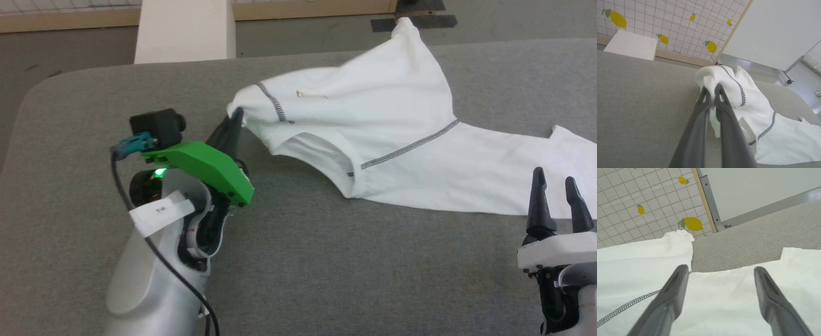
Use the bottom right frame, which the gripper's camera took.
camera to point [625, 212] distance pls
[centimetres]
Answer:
81.2 cm
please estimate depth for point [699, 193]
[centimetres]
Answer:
81.0 cm
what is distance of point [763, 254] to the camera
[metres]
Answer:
0.279 m
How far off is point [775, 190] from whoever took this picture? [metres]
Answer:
1.039 m
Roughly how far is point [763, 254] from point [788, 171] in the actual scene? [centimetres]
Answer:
94.0 cm
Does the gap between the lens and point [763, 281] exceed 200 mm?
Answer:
no
